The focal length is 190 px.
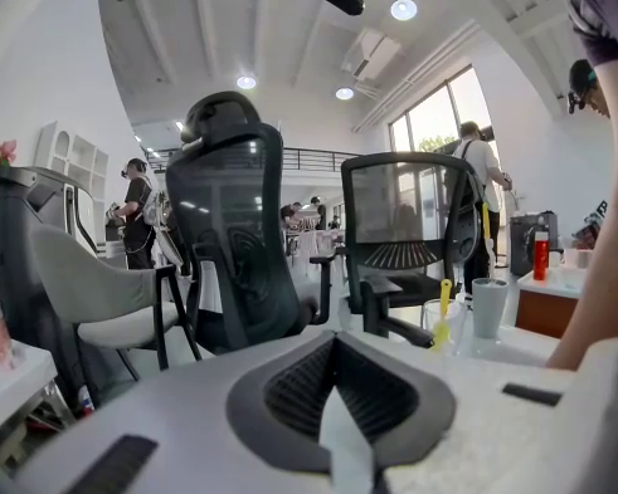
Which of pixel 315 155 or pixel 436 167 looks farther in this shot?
pixel 315 155

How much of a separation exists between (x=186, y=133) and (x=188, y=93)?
612.0 centimetres

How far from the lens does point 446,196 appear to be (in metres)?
0.577

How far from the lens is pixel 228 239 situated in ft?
1.921

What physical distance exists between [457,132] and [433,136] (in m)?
0.720

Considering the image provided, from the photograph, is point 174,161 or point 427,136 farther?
point 427,136

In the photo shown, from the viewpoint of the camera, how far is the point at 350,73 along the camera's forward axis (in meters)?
4.079

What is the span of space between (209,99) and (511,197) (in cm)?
399.9

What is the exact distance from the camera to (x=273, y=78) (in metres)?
4.419

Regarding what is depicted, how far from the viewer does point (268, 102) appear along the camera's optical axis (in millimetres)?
4654

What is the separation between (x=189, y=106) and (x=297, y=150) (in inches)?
133.71

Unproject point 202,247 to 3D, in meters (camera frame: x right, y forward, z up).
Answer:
(-0.312, 0.530, -0.002)

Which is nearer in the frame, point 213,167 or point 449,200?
point 213,167

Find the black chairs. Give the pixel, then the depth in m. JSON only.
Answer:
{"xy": [232, 244], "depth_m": 0.586}

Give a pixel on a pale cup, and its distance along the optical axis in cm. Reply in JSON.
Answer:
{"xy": [488, 309], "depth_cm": 26.8}

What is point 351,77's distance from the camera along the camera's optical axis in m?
4.192

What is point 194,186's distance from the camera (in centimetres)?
56.0

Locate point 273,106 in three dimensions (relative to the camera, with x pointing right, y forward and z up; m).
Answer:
(-1.130, 4.736, 4.036)

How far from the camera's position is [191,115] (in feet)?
1.521

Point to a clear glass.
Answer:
(439,329)
